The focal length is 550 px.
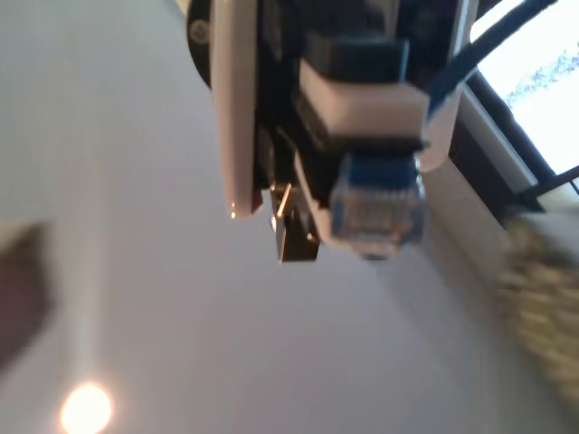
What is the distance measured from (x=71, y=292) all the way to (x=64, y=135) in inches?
17.19

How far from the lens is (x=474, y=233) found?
2.054 metres

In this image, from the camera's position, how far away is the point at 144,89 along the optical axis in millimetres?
1648

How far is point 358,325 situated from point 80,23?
1234 millimetres

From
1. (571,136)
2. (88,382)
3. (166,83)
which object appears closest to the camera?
(88,382)

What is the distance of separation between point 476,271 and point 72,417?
4.519 ft

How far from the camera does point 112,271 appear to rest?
1.513 meters

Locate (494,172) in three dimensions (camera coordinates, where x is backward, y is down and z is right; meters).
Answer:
(-2.315, -0.202, 0.865)

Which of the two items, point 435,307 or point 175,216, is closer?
point 175,216

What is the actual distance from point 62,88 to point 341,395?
1.213m

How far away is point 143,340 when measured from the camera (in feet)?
4.946

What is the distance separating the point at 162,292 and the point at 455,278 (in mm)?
1013

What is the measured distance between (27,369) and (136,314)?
291 millimetres

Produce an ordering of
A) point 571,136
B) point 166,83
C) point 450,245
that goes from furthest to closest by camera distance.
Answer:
point 571,136 > point 450,245 > point 166,83

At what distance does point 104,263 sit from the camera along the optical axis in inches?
59.45

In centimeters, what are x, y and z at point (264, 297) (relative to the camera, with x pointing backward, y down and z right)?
(-165.5, 23.0, -6.8)

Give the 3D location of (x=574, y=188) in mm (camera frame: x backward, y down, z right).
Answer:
(-2299, -132, 1185)

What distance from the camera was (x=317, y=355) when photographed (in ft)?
5.519

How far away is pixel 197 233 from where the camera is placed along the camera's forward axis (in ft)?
5.310

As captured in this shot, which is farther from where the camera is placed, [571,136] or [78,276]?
[571,136]

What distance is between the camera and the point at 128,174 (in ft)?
5.186

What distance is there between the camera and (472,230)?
2055mm

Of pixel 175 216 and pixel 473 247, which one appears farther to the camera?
pixel 473 247
